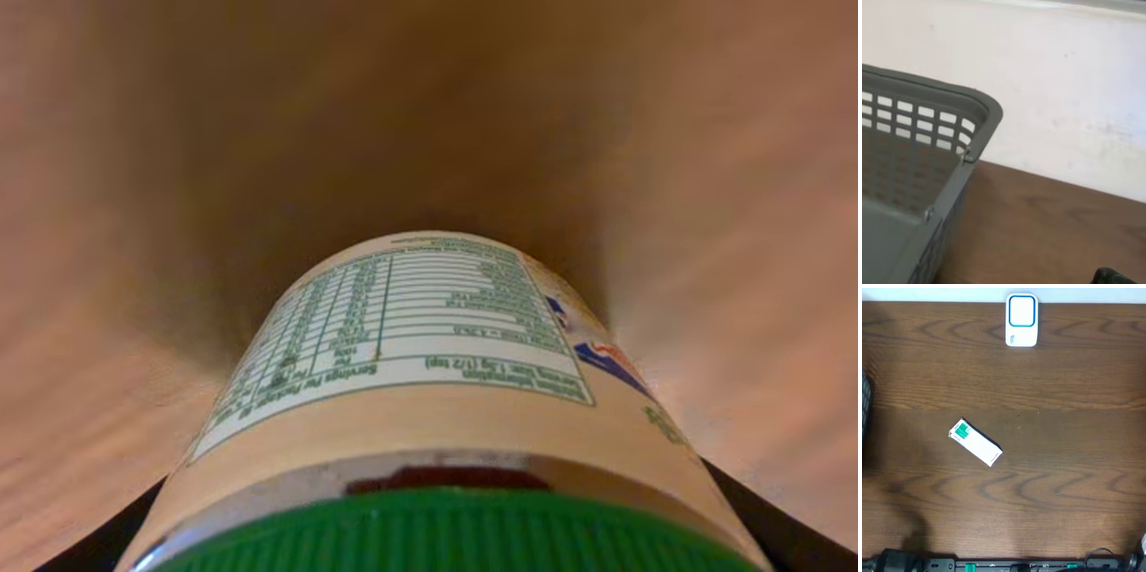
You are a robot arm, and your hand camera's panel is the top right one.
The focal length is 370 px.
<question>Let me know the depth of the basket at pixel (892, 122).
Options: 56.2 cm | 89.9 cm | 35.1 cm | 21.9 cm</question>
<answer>56.2 cm</answer>
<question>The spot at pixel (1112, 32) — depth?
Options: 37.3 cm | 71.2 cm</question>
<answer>71.2 cm</answer>
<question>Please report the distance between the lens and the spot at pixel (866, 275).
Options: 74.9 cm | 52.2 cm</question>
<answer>52.2 cm</answer>
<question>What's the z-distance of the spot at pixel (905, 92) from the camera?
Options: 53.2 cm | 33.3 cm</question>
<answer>53.2 cm</answer>
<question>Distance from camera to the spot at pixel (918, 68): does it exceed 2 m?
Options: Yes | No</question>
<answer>No</answer>
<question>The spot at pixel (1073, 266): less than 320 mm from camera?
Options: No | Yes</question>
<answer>No</answer>
